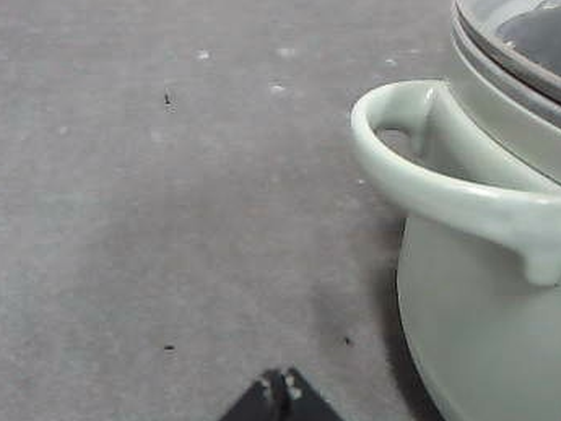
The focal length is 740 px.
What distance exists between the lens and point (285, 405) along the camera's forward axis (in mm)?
112

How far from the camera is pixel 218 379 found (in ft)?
0.94

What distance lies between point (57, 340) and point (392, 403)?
138 millimetres

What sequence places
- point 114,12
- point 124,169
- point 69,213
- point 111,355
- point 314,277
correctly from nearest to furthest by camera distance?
point 111,355 → point 314,277 → point 69,213 → point 124,169 → point 114,12

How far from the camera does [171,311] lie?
1.048 feet

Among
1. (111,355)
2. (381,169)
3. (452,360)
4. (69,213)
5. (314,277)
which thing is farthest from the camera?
(69,213)

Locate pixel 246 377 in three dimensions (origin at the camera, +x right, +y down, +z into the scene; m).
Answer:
(-0.013, 0.066, 0.286)

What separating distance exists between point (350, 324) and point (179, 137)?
0.20 m

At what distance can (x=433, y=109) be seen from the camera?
221 mm

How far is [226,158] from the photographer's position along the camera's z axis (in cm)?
43.7

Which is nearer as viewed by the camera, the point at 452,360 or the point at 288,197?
the point at 452,360

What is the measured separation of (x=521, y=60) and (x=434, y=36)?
0.45 m

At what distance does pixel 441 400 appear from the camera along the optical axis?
0.816 ft

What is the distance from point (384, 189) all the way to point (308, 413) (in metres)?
0.09

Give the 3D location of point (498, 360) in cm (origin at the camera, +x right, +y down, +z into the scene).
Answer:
(6.3, 4.3, 21.1)

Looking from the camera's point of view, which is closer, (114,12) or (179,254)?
(179,254)

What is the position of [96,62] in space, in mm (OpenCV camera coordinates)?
(-138, -111, 563)

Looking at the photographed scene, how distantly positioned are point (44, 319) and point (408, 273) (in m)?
0.16

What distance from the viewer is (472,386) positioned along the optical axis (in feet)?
0.74

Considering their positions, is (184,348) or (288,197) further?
(288,197)

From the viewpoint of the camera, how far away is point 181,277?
0.34 metres

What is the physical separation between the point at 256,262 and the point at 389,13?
394mm

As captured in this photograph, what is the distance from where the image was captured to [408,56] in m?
0.58
